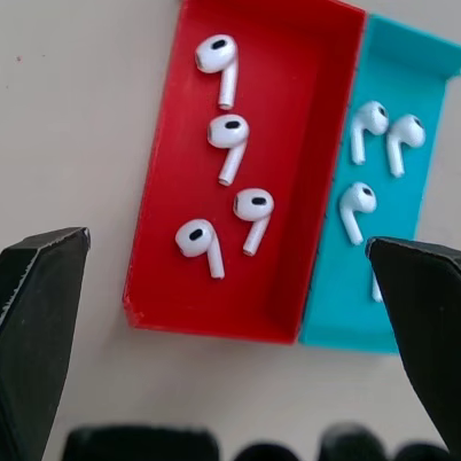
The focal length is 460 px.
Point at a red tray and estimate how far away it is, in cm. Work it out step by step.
Location: (296, 36)
Edge pixels: (155, 137), (332, 174)
Apparent span = √((332 - 155)² + (174 - 137)²) = 181 px
Physical span ≈ 7.9 cm
Distance from the camera = focal length × physical span / apparent span = 460 × 7.9 / 181 = 20.1 cm
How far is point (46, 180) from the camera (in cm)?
19.5
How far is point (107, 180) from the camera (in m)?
0.201
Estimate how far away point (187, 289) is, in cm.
21.2
